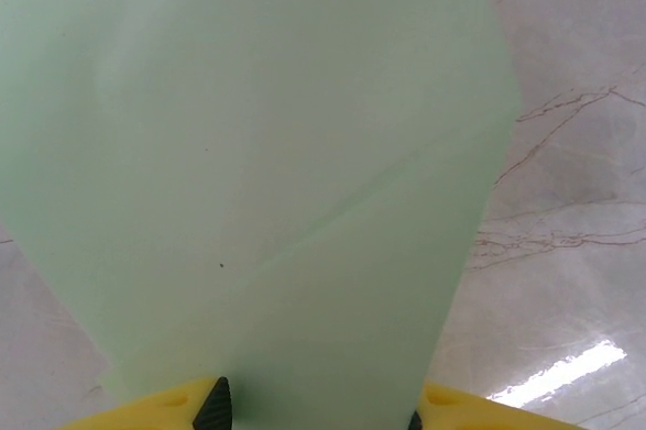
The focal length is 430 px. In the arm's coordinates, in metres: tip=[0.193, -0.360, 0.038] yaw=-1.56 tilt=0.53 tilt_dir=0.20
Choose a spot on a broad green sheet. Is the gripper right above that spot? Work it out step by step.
Broad green sheet: pixel (239, 164)
Where the gripper would land: (311, 387)
Error right in the picture ≈ -0.018 m
Error up in the picture ≈ 0.055 m
Picture right, in the arm's axes = (cos(yaw), sin(yaw)) = (cos(-1.56), sin(-1.56)) = (0.011, -1.000)
Picture up, in the arm's axes = (-sin(yaw), cos(yaw)) = (1.000, 0.011)
Move = error right × picture right + error up × picture up = -0.018 × (0.011, -1.000) + 0.055 × (1.000, 0.011) = (0.055, 0.019) m
Target = tip + move = (0.193, -0.360) + (0.055, 0.019) = (0.248, -0.341) m
Distance to move = √(0.055² + 0.019²) = 0.058 m
Lined up (within 0.02 m)? 0.058 ≥ 0.02, so no
